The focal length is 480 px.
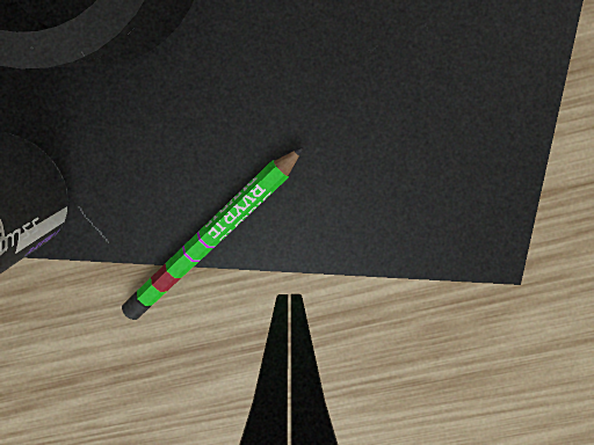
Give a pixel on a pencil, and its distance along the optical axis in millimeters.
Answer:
(210, 234), 206 millimeters

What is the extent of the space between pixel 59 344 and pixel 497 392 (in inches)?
8.72

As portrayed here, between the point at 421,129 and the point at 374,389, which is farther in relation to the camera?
the point at 374,389

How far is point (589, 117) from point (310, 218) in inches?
4.79

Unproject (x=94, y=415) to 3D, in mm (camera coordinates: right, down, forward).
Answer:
(-108, 103, 254)

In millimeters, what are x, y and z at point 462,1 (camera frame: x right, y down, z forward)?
(63, -84, 181)

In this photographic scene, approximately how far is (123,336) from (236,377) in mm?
60

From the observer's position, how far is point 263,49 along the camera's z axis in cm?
18.9

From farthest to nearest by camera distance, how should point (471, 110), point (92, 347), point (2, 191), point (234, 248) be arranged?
point (92, 347)
point (234, 248)
point (471, 110)
point (2, 191)

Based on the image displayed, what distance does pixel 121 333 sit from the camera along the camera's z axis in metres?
0.236

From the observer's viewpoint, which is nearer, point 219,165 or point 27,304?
point 219,165

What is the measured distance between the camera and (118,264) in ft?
0.734

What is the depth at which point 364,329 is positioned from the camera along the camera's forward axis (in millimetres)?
230

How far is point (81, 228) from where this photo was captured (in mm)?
218

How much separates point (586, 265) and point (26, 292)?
0.263 metres

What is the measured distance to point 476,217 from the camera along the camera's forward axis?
20.9 cm

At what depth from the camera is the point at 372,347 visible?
0.233 m

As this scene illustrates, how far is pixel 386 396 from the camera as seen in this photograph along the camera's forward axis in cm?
24.2
